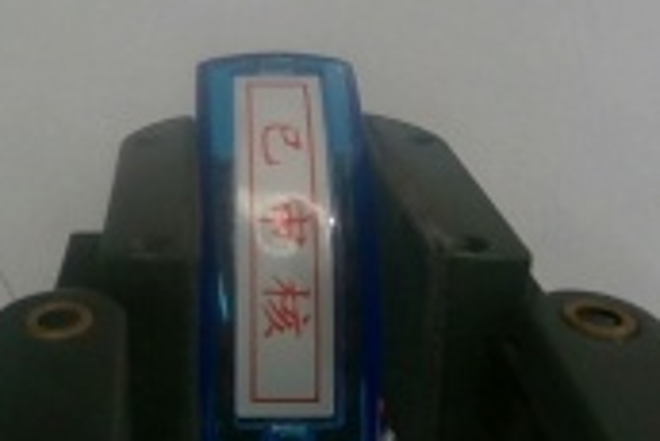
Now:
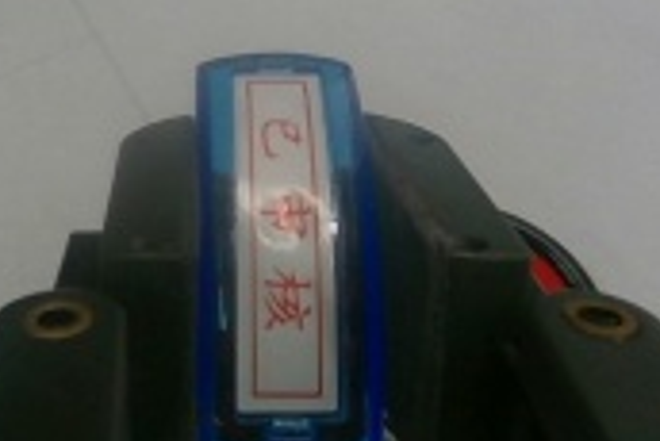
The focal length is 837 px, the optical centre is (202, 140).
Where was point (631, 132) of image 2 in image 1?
[471, 66]
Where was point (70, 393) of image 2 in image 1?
on the gripper
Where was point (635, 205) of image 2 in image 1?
[471, 157]
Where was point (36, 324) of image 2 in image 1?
on the gripper
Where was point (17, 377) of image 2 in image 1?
on the gripper
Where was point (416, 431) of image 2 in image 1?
on the gripper
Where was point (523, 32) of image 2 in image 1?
out of view
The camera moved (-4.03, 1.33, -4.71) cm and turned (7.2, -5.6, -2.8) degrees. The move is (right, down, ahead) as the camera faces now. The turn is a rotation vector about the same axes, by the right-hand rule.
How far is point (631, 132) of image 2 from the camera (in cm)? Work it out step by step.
Match in image 1: (471, 66)
Lens distortion: small
Without the rotation = (471, 66) rotated by (-7.2, 5.6, 2.8) degrees = (565, 186)
Disparity in x = 565 - 631 = -66 px
Pixels from centre = 565 - 202 = 363 px
Depth = (focal length · move right - pixels from centre · move ahead) / disparity = (837 · (-4.03) - 363 · (-4.71)) / (-66) = (-3373.11 - (-1709.73)) / (-66) = -1663.38 / (-66) = 25.2 cm
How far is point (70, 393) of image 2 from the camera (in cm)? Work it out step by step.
Match in image 1: it moves with the camera, so can't triangulate
Estimated depth ≈ 6.2 cm
